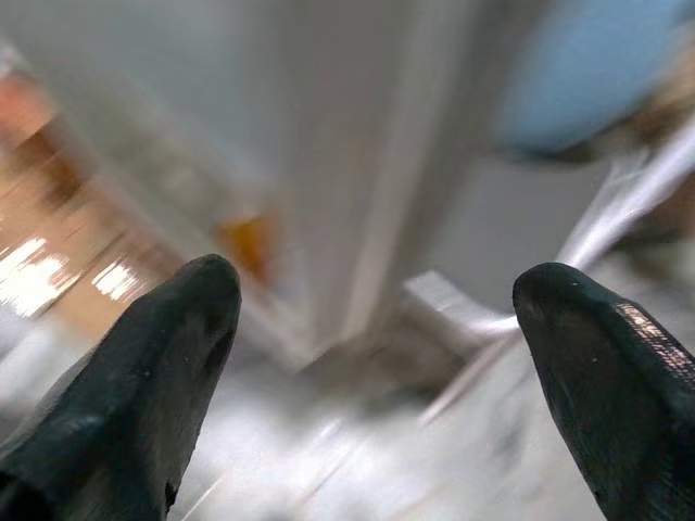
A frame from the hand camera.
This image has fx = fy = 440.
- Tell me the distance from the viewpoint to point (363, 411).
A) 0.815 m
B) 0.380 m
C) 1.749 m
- A
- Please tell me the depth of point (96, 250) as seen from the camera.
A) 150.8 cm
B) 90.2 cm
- B
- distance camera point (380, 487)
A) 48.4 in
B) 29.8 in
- B
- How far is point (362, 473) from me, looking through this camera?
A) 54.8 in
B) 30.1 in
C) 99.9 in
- B
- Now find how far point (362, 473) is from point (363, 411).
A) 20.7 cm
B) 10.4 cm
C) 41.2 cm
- B
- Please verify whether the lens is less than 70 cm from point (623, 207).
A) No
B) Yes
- B
